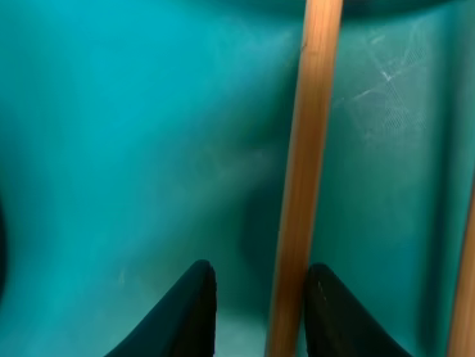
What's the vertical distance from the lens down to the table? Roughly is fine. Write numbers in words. Four inches
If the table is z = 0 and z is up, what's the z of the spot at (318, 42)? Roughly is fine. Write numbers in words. One inch
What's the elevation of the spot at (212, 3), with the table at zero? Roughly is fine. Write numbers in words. Zero inches
